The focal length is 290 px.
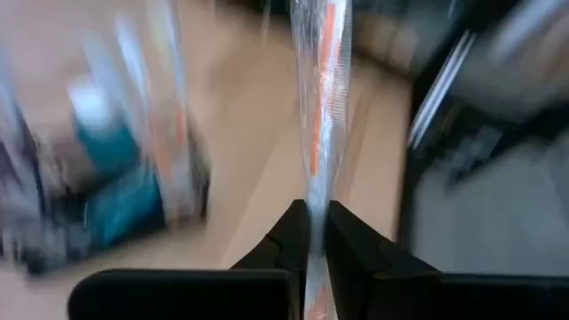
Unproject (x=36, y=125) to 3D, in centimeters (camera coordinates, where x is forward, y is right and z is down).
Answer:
(30.9, -27.2, -4.0)

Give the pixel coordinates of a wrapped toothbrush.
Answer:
(322,133)

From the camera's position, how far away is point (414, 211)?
0.393 metres

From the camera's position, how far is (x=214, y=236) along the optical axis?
305 millimetres

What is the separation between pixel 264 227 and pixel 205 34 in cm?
32.4

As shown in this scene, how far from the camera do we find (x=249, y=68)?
17.47 inches

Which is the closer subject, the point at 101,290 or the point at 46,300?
the point at 101,290

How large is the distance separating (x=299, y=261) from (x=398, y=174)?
390mm

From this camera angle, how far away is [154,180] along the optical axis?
264mm

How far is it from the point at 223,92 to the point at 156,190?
0.190 metres

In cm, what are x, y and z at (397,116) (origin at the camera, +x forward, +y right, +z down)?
(48.1, 18.5, -7.7)

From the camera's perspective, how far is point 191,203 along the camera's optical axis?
294 millimetres

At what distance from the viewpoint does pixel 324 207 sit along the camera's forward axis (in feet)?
0.315

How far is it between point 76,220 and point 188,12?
376mm

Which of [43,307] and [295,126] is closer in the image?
[43,307]

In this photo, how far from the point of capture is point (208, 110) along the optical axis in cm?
38.3

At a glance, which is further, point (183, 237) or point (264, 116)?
point (264, 116)

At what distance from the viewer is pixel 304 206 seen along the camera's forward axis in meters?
0.098
